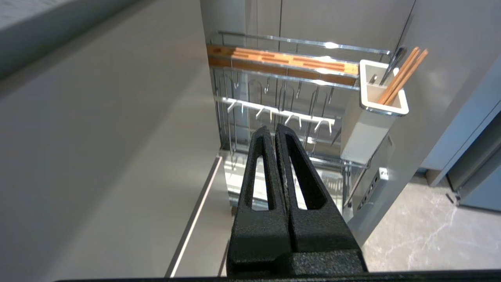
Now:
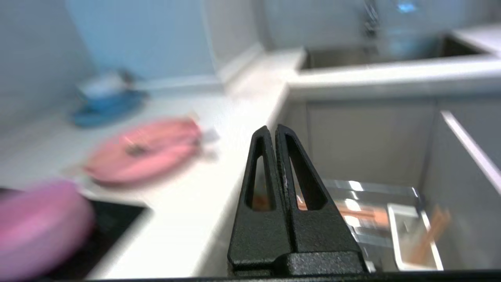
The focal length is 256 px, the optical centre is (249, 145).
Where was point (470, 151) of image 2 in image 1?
out of view
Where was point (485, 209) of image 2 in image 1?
[482, 21]
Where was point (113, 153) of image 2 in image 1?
out of view
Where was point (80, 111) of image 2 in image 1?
out of view
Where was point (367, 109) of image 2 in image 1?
out of view
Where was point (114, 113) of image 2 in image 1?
out of view
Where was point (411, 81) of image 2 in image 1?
out of view
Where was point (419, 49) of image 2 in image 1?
out of view
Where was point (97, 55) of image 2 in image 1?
out of view
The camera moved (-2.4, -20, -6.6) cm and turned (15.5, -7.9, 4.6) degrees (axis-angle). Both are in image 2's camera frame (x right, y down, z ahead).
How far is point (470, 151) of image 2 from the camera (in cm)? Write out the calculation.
Match in image 1: out of view, so can't triangulate
Estimated depth: about 43.0 cm
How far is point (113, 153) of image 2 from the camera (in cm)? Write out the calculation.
Match in image 1: out of view, so can't triangulate
Estimated depth: about 44.3 cm
